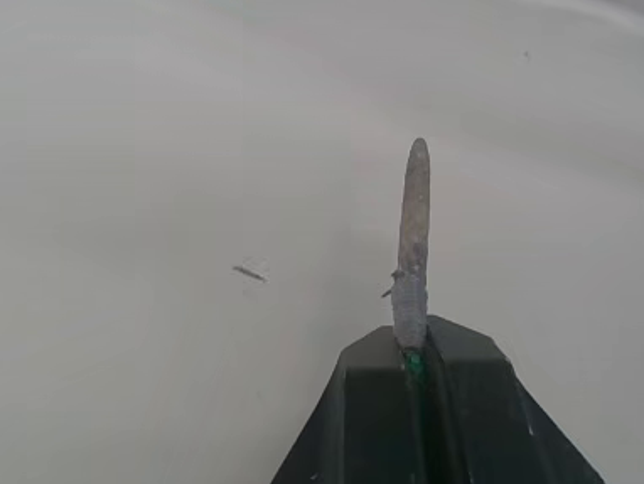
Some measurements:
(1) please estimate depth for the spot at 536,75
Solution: 0.21 metres
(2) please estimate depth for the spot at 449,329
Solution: 0.09 metres
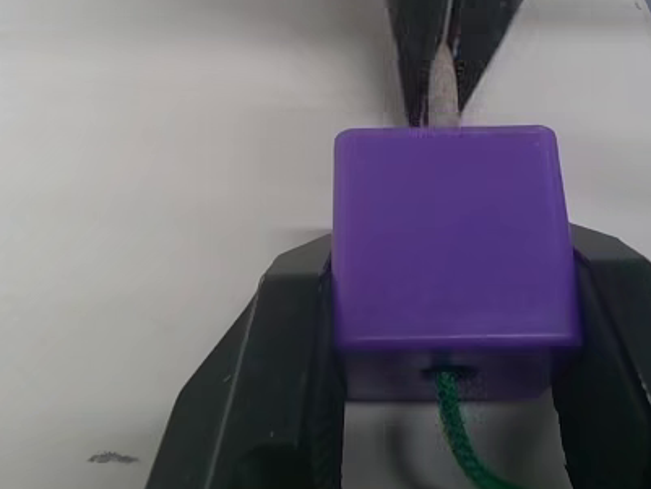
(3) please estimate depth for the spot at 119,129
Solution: 0.12 metres
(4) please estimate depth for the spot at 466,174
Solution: 0.08 metres
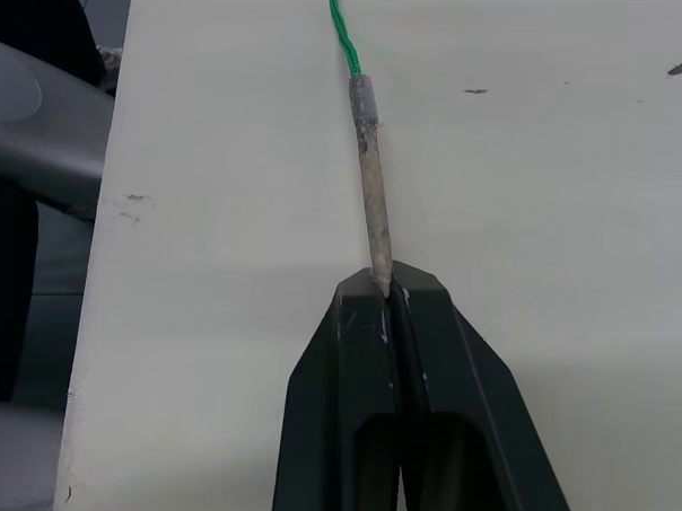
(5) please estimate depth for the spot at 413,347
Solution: 0.07 metres
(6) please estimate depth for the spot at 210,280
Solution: 0.10 metres
